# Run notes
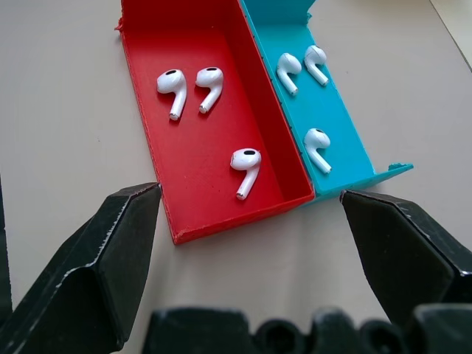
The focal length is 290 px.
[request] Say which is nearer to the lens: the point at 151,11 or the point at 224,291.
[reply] The point at 224,291
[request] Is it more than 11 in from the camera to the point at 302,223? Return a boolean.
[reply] False
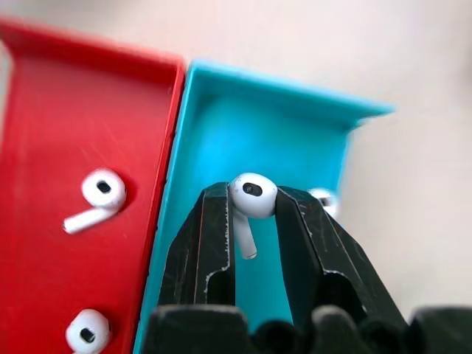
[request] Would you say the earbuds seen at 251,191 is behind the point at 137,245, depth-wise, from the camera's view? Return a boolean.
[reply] False
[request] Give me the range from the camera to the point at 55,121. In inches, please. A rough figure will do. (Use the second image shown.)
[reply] 5 in
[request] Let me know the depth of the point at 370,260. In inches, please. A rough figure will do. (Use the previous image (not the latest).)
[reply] 3 in
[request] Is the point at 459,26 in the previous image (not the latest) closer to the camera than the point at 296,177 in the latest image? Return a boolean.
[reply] False
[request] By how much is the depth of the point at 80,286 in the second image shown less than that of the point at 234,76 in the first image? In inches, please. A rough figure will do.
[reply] 3 in
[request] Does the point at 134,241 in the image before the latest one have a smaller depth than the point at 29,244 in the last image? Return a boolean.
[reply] True
